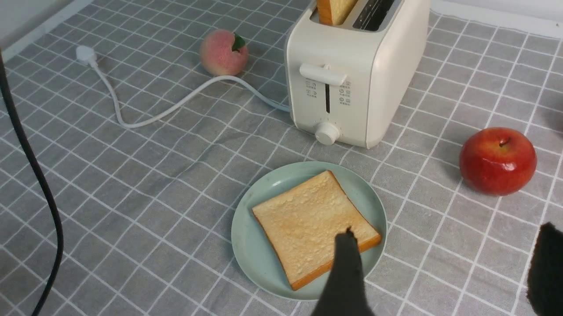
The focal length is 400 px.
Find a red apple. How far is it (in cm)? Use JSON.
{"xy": [497, 156], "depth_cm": 44.3}
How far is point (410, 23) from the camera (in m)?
0.478
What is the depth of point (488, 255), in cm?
44.4
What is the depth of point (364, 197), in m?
0.501
